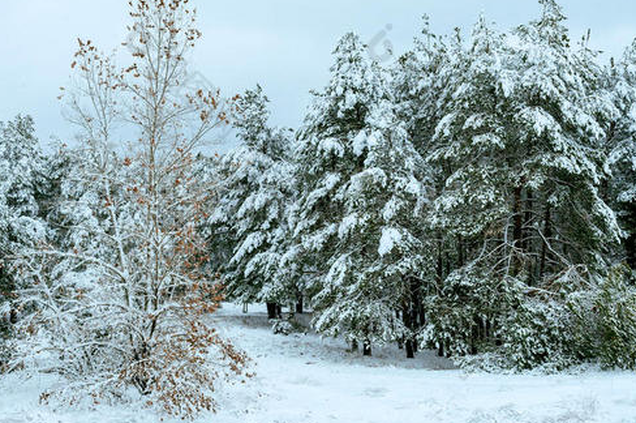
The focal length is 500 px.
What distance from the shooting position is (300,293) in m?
23.1

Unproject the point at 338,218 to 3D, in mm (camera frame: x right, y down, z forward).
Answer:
(724, 253, 18434)

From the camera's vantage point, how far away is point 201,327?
991 centimetres

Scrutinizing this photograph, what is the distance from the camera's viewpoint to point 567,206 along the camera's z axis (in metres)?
16.5

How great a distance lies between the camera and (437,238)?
1798 cm

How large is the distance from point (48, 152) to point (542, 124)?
70.1 ft

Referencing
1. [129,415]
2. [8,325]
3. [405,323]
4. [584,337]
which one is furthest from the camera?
[405,323]

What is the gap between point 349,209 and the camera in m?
17.4

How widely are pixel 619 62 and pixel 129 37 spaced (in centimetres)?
2004

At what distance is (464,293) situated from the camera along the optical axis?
16.6 metres

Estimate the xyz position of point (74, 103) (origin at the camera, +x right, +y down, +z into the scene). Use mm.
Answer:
(-5457, -2413, 11049)

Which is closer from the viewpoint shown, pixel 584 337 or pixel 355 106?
pixel 584 337

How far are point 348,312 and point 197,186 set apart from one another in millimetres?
7128

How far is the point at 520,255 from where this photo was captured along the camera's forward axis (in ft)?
52.0

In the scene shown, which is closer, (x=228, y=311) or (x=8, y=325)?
(x=8, y=325)

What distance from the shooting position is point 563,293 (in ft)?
46.5

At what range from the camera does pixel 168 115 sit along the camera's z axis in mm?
10805

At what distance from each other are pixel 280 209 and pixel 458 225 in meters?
9.89

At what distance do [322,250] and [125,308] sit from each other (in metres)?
10.1

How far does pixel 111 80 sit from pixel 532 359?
12.7 meters

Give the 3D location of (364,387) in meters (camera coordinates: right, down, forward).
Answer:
(1.12, 4.28, 12.54)

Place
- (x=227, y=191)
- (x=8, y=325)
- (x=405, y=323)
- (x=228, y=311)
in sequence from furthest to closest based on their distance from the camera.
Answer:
(x=228, y=311)
(x=227, y=191)
(x=405, y=323)
(x=8, y=325)

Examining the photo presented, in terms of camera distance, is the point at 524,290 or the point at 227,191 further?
the point at 227,191
